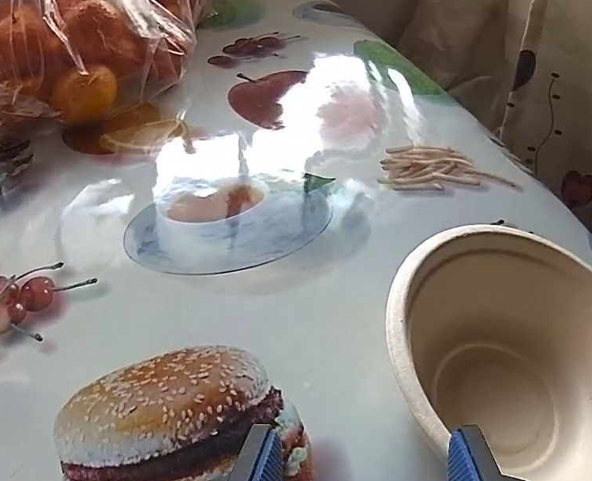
Prompt: Depth order question: does the spot at 439,6 come after the spot at 468,438 going away from the camera? Answer yes or no.
Response: yes

Prompt: Of the spot at 88,384 and the spot at 585,219, which has the smaller depth?
Response: the spot at 88,384

Prompt: I'm checking: the spot at 458,246 further than 30 centimetres from the camera? Answer yes or no.
Response: no

Prompt: From where this photo was taken, how far away is the spot at 317,21?
Response: 42.2 centimetres

